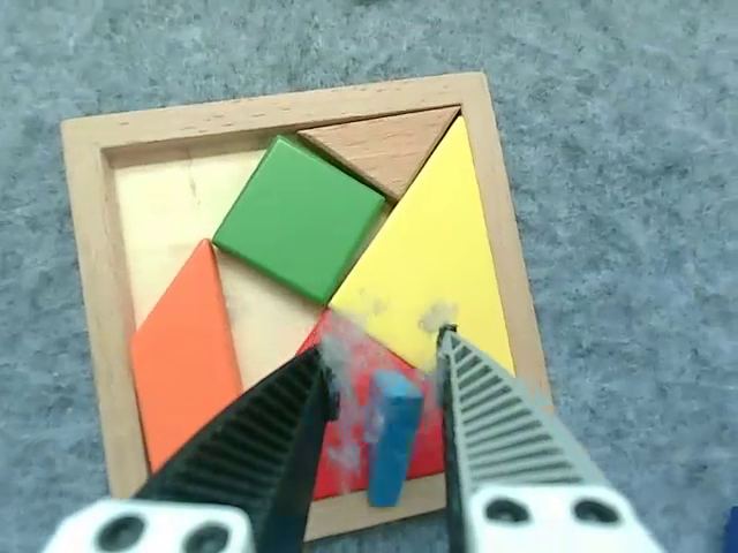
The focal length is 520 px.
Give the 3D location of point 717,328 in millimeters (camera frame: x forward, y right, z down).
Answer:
(165, 110, 16)

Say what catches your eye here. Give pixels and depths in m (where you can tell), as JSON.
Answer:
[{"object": "square wooden tray", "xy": [507, 229], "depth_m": 0.151}, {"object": "green square", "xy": [300, 213], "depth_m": 0.143}, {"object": "big yellow triangle", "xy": [432, 264], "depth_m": 0.146}, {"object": "tan triangle", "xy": [386, 143], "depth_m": 0.149}, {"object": "orange parallelogram", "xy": [186, 346], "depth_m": 0.136}, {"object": "red triangle", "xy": [351, 444]}]

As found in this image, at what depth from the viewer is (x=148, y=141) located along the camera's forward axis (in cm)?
14.3

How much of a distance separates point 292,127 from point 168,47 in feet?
0.151

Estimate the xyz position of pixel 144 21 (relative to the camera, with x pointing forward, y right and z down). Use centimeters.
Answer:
(15.5, -6.6, -7.7)

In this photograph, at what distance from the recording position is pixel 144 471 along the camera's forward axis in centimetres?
13.3

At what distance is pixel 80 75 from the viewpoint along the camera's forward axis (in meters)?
0.151

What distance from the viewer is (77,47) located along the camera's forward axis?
5.98 inches

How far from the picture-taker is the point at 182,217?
0.483ft

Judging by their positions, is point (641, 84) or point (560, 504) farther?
point (641, 84)

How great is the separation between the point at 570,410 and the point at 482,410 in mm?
69

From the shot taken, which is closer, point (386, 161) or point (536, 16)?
point (386, 161)

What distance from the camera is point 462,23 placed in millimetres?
167

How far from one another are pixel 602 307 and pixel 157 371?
0.427 feet

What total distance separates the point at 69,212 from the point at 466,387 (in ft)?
0.387

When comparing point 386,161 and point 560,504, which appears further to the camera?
point 386,161

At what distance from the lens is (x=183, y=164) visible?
14.9cm

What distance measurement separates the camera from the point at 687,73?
174 millimetres
